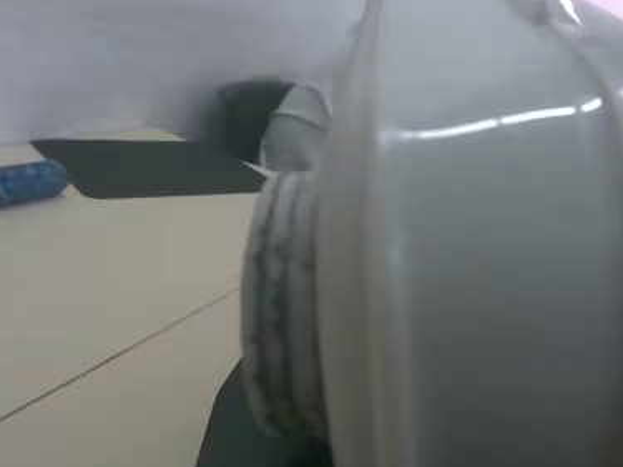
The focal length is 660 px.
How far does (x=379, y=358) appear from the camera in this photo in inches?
2.01

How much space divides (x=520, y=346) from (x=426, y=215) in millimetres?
13

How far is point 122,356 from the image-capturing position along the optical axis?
470mm

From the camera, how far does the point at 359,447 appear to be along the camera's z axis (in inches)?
2.10

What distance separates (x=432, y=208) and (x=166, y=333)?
1.562 ft

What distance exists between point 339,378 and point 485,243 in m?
0.02

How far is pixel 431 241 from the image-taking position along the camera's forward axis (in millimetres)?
50

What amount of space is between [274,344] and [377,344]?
0.01 metres

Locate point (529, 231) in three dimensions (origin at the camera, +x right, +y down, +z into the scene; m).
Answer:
(0.017, 0.000, 0.051)

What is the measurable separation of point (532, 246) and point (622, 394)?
1.4 centimetres

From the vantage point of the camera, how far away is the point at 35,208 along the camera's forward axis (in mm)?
651

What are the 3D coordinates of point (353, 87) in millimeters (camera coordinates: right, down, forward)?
(4, -14, 64)

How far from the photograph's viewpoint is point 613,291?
5.0 cm

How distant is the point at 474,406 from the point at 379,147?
0.02 meters

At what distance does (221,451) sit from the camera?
2.65 inches

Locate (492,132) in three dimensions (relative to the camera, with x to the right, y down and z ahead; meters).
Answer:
(0.016, -0.009, 0.056)

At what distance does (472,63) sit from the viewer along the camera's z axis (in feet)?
0.22

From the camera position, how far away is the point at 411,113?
2.29 inches
